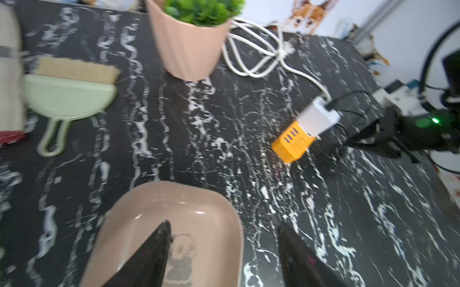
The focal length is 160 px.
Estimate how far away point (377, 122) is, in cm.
30.0
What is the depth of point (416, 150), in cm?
25.3
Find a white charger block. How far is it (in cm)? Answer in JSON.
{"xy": [317, 118], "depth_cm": 29.3}
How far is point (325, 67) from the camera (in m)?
0.479
